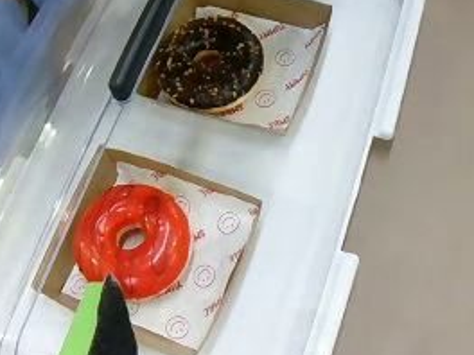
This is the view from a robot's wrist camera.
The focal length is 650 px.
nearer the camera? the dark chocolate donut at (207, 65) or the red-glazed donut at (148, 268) The closer one is the red-glazed donut.
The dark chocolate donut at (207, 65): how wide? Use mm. Roughly 93 mm.
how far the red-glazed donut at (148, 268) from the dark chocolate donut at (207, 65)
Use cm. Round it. About 18 cm.
